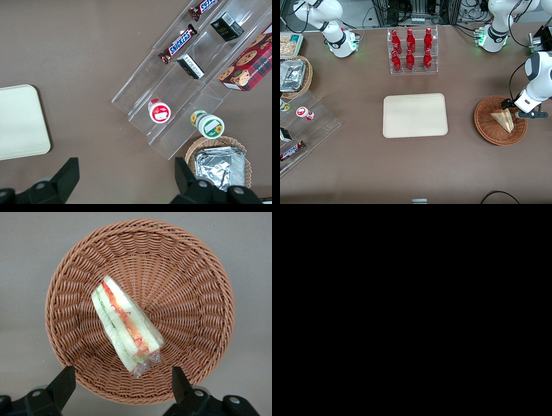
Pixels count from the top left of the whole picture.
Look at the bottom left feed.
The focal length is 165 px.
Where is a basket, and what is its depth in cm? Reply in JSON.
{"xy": [191, 288], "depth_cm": 28.6}
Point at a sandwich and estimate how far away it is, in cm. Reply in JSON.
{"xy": [125, 327], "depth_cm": 20.8}
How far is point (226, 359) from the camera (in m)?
0.33
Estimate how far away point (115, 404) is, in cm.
34.4
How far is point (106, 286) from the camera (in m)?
0.25
